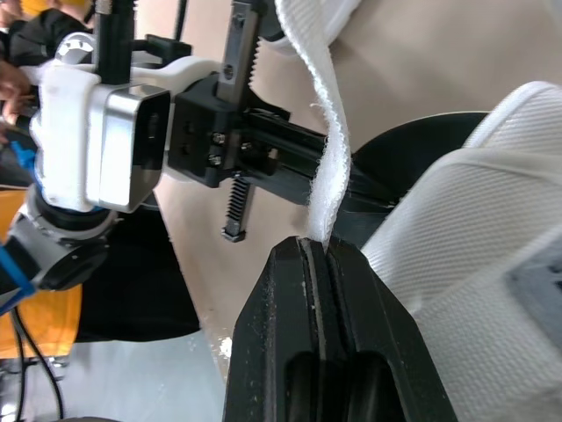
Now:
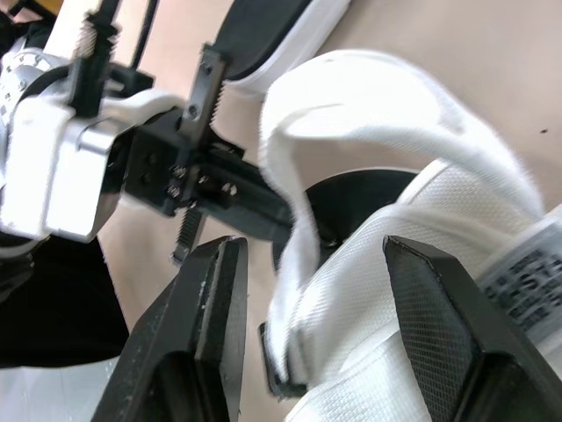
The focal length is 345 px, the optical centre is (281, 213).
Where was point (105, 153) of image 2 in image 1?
[132, 117]
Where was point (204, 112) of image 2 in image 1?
[240, 71]
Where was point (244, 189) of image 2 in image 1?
[289, 151]
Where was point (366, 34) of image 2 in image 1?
out of view
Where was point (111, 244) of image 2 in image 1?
[175, 225]
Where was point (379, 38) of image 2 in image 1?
out of view
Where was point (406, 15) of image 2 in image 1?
out of view
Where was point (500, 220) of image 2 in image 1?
out of view
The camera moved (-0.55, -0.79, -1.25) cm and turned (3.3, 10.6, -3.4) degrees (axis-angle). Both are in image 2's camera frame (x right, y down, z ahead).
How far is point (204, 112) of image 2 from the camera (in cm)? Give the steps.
Same point in image 1: (240, 71)
Lens distortion: small
With the camera's turn undone = (240, 71) rotated by (-3.3, -10.6, 3.4) degrees = (183, 85)
Shift in y = 85 - 112 = -27 px
Pixels from centre = 85 - 213 = -128 px
Depth = (focal length * move down - pixels from centre * move ahead) / shift = (345 * (-0.79) - (-128) * (-1.25)) / (-27) = (-272.55 - 160) / (-27) = -432.55 / (-27) = 16.0 cm
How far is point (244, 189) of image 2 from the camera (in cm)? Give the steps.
Same point in image 1: (289, 151)
Lens distortion: small
With the camera's turn undone = (289, 151) rotated by (-3.3, -10.6, 3.4) degrees = (228, 169)
Shift in y = 169 - 189 = -20 px
Pixels from centre = 169 - 213 = -44 px
Depth = (focal length * move down - pixels from centre * move ahead) / shift = (345 * (-0.79) - (-44) * (-1.25)) / (-20) = (-272.55 - 55) / (-20) = -327.55 / (-20) = 16.4 cm
